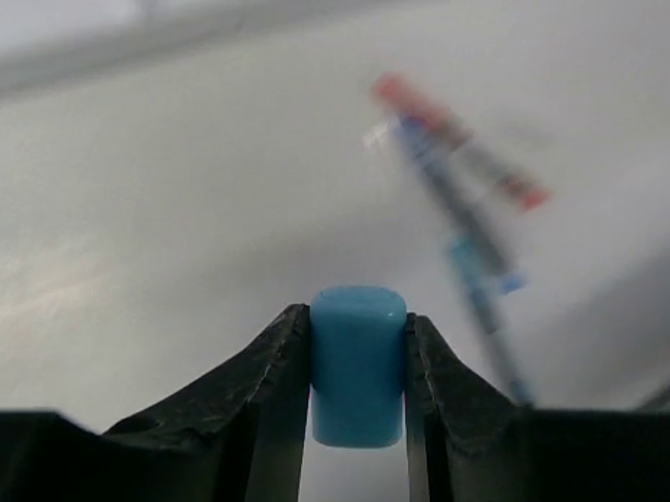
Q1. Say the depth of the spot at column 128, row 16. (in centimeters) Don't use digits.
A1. Twenty-six centimetres

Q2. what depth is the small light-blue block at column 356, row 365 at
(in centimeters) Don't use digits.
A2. Thirteen centimetres

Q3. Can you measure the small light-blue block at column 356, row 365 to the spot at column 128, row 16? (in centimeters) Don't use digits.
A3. Twenty-one centimetres

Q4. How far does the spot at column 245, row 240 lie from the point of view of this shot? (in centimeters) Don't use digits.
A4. Twenty-eight centimetres

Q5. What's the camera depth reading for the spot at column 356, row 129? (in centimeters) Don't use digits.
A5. Thirty centimetres

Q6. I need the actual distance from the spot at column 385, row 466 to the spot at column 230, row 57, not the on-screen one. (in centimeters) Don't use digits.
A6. Twenty-two centimetres

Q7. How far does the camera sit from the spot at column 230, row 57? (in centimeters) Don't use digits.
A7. Twenty-eight centimetres

